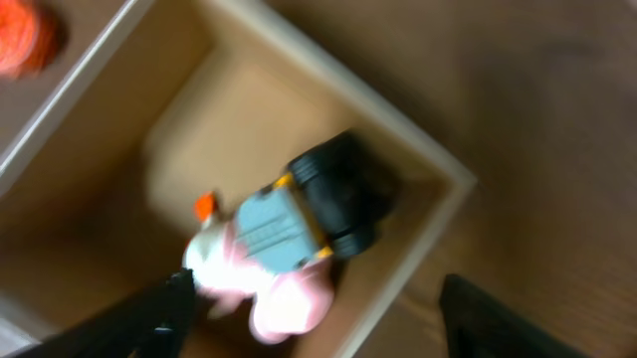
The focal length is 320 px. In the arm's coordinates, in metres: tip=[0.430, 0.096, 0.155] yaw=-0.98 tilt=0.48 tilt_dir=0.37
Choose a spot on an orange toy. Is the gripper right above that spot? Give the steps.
Orange toy: pixel (27, 24)
Going straight down, the gripper lands at: (299, 248)
Error right in the image: about -0.183 m
Error up in the image: about 0.143 m
Image right, in the arm's axes = (cos(yaw), sin(yaw)) = (cos(-0.98), sin(-0.98)) = (0.557, -0.830)
Image up, in the arm's axes = (-sin(yaw), cos(yaw)) = (0.830, 0.557)
Move = error right * image right + error up * image up = -0.183 * (0.557, -0.830) + 0.143 * (0.830, 0.557) = (0.017, 0.232) m
New position = tip + move = (0.430, 0.096) + (0.017, 0.232) = (0.447, 0.328) m
Length of the move = sqrt(0.017^2 + 0.232^2) = 0.233 m
Lined up (within 0.02 m)? 0.233 >= 0.02, so no
